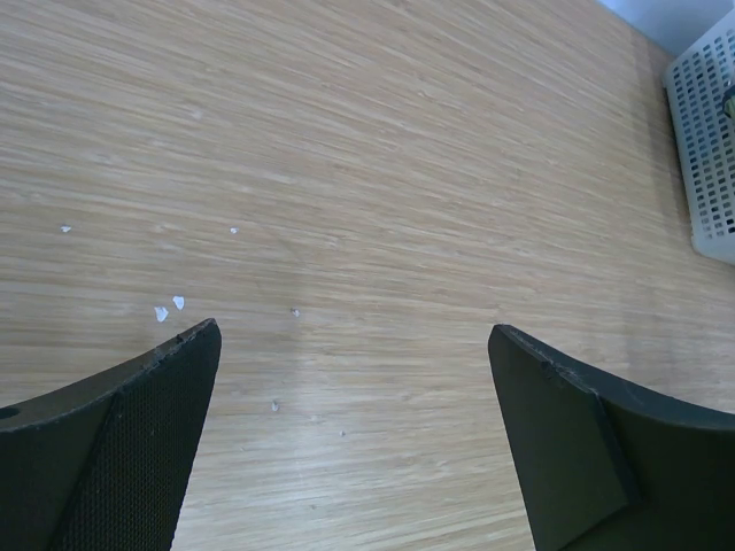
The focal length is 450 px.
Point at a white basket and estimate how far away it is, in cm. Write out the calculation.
Pixel: (695, 80)
Edges: (699, 39), (699, 251)
Size in pixels = 251 - 39 = 212 px
Real size: about 27.8 cm
Distance = focal length * real size / size in pixels = 450 * 27.8 / 212 = 59.0 cm
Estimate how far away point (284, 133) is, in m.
0.290
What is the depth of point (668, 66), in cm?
65.7
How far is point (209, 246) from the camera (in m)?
0.250
